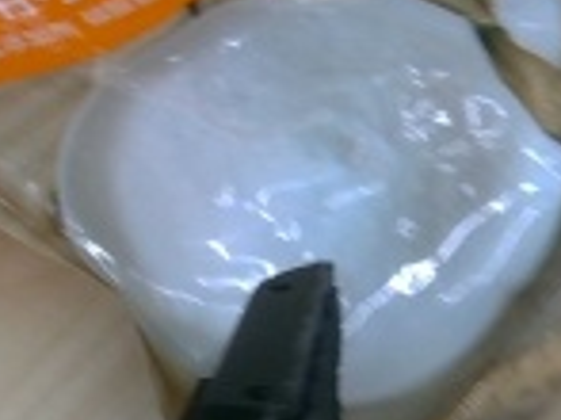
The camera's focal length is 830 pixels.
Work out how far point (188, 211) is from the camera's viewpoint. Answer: Approximately 14.3 cm
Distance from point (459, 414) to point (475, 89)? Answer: Approximately 6.1 cm
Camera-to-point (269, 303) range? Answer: Approximately 9.4 cm
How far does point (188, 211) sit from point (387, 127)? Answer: Approximately 3.8 cm
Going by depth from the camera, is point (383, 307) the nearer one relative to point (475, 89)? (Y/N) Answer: Y
